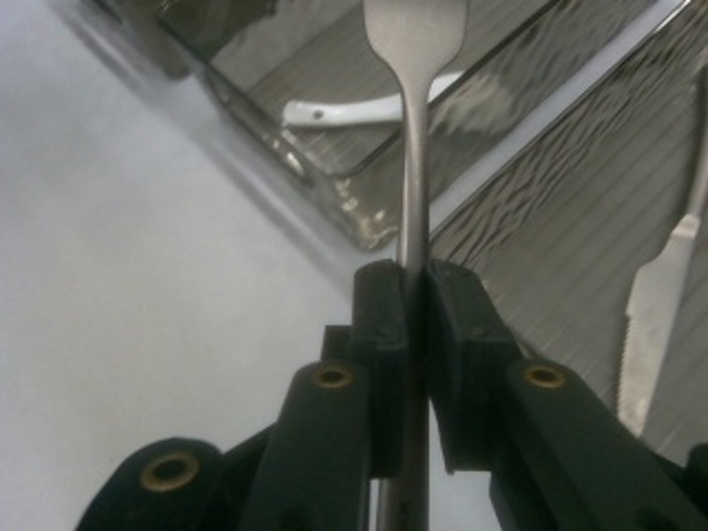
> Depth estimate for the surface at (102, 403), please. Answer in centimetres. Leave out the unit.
25.0
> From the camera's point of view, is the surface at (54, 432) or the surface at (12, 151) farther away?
surface at (12, 151)
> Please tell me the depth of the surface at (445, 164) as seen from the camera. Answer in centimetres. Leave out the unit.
24.1
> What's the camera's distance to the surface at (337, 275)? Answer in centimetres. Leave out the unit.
25.6
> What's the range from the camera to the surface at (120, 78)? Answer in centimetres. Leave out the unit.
34.5
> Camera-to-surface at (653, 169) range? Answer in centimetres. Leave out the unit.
24.7
